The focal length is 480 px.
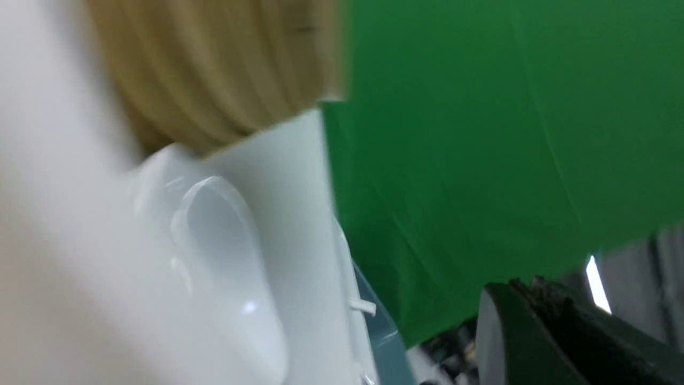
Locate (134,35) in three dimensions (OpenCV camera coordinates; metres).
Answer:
(-0.089, -0.069, 0.206)

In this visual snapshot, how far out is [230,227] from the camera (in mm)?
303

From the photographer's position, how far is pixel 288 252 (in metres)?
0.370

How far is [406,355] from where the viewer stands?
83.3 centimetres

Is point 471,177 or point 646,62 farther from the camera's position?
point 471,177

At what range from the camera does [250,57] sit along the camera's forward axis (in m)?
0.226

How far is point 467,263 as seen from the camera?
0.759 m

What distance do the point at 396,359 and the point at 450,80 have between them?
48.4cm

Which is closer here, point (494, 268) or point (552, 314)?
point (552, 314)

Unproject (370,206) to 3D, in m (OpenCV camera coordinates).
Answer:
(0.040, 0.012, 0.732)

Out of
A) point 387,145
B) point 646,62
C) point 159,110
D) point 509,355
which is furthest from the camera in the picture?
point 387,145

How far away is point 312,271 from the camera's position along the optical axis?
35.4 centimetres

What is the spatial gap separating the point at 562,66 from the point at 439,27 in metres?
0.152

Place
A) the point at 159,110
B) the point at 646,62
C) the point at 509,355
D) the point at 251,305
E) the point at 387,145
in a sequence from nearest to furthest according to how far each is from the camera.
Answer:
the point at 509,355
the point at 159,110
the point at 251,305
the point at 646,62
the point at 387,145

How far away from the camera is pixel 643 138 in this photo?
1.973 ft

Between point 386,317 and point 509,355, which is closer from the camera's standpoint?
point 509,355

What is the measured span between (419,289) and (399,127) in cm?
29.7

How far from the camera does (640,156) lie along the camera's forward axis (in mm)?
615

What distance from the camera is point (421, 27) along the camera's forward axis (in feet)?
1.882

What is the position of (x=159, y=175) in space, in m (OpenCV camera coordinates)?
(-0.093, -0.011, 0.243)

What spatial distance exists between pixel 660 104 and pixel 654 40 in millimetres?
79

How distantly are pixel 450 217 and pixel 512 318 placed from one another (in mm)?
631

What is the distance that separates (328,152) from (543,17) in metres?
0.314
